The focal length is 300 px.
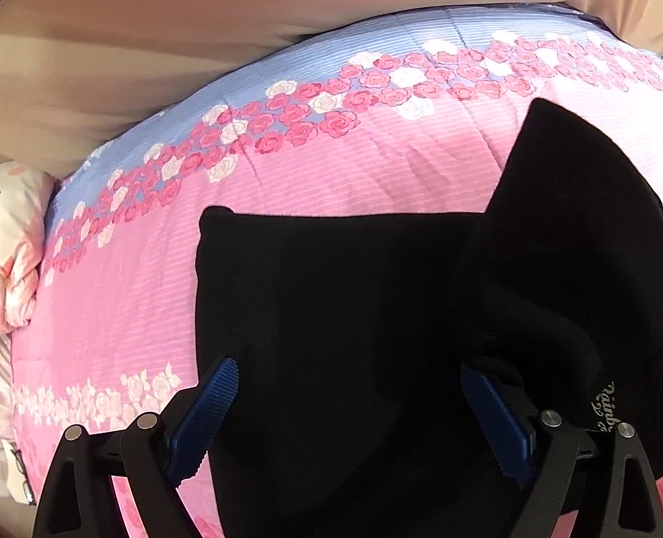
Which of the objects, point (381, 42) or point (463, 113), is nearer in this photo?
point (463, 113)

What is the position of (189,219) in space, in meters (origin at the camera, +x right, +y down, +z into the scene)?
(-0.139, -0.049, 0.272)

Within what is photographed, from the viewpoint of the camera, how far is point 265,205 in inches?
9.75

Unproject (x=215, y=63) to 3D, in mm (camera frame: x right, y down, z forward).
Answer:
(-161, -277, 317)

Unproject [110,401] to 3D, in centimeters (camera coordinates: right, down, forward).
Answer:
(-23.0, 13.4, 22.8)

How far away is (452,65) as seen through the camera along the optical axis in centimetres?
26.1

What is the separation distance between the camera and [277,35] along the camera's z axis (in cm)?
29.6

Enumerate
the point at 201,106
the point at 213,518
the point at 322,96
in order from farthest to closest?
the point at 201,106, the point at 322,96, the point at 213,518

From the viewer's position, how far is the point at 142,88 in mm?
309

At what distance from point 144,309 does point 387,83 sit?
0.333 metres

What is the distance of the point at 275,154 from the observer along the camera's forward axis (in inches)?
10.62

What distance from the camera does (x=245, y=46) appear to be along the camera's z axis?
0.300 metres

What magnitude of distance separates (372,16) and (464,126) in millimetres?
231

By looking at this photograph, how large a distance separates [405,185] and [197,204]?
197 mm

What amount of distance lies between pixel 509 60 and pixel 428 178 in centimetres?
22.1

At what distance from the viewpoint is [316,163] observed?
0.252 meters

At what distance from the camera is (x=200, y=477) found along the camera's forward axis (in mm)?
179

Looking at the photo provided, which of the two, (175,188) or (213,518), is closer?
(213,518)

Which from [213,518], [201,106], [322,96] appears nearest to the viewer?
[213,518]

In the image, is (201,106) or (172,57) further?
(201,106)

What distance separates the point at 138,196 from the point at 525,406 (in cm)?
41.7

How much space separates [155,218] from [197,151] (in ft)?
0.296

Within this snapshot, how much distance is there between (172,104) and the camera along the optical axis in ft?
1.248
